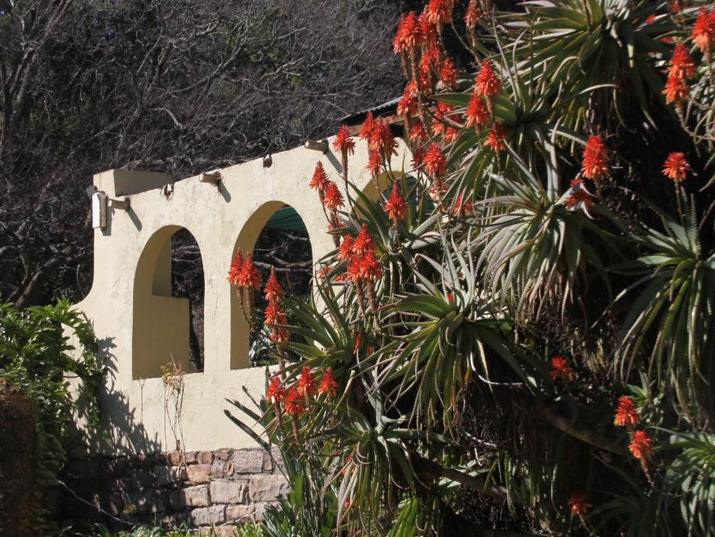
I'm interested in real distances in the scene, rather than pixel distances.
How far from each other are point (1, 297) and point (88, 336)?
15.1 ft

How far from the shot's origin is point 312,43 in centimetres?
1663

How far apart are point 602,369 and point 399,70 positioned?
1249cm

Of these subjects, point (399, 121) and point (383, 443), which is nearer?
point (383, 443)

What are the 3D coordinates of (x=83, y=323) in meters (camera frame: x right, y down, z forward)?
(-2.69, 0.54, 11.12)

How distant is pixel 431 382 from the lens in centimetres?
510

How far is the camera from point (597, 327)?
4989 millimetres

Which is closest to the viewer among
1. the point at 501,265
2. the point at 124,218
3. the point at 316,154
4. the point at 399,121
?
the point at 501,265

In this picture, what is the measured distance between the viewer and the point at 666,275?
4.57 m

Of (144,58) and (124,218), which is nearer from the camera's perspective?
(124,218)

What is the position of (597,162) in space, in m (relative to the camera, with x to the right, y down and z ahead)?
(0.96, -0.43, 4.62)

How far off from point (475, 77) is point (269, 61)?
1172cm

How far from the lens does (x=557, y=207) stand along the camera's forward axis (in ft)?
15.5

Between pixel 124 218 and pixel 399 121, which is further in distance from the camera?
pixel 124 218

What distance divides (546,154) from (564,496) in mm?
1621

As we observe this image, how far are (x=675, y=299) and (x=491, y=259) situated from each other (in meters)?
0.78

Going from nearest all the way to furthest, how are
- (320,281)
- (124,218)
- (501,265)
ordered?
(501,265)
(320,281)
(124,218)

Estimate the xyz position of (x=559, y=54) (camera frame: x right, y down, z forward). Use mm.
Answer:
(885, -940, 5058)

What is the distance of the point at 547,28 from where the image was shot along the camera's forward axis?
5118 millimetres

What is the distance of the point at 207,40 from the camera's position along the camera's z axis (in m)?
16.5

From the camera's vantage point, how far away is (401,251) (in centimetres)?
571

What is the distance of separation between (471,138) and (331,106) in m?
11.0

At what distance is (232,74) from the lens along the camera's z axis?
652 inches
